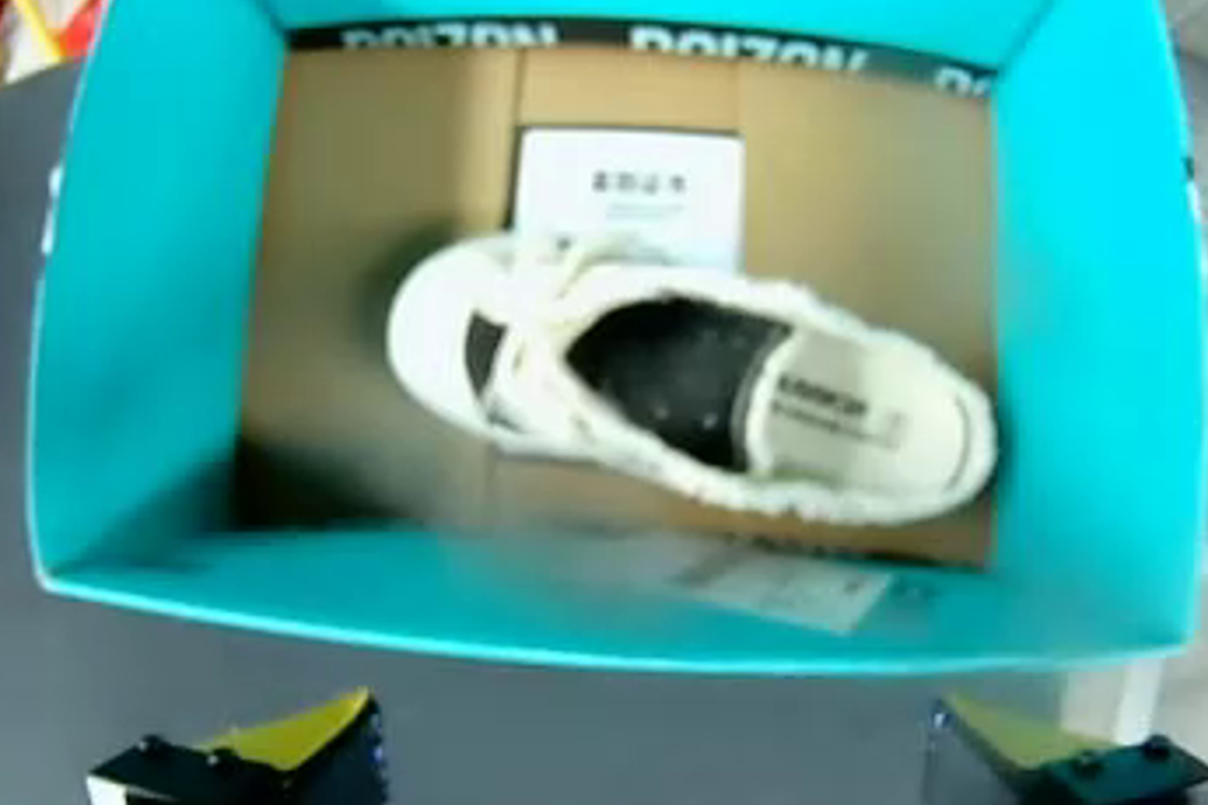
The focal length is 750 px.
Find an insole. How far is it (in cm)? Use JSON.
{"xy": [667, 358], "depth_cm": 27.5}
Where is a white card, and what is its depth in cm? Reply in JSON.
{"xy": [667, 190], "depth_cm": 34.2}
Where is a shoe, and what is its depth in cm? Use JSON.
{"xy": [726, 390], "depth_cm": 26.6}
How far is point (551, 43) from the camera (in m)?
0.33
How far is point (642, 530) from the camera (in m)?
0.34
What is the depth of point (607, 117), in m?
0.34
